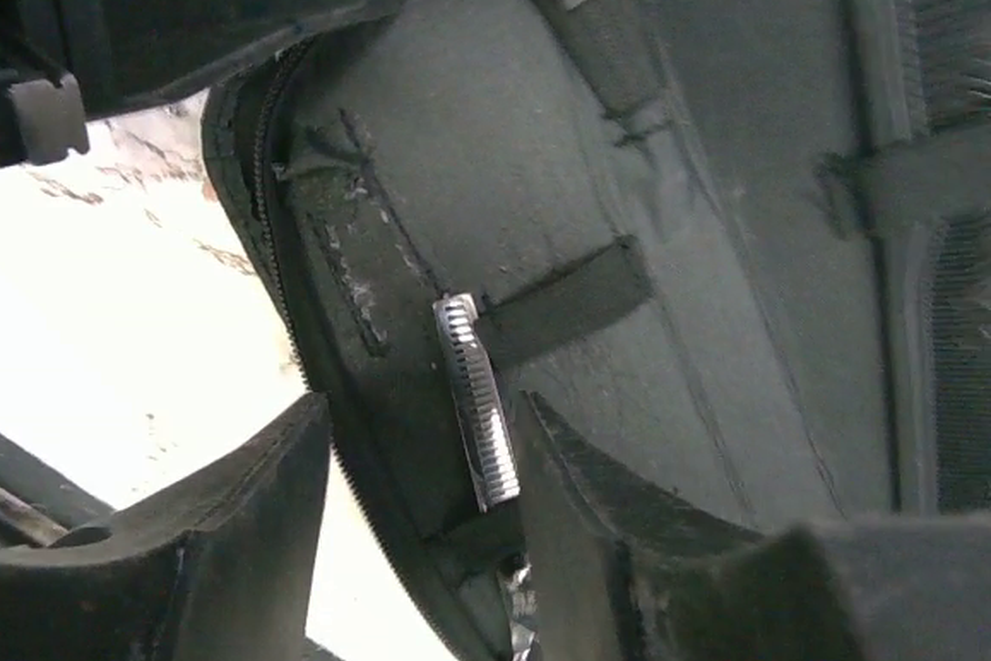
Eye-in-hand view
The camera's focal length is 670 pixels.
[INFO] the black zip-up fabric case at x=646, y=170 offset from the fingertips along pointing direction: 0.05 metres
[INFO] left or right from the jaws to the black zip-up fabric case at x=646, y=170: right
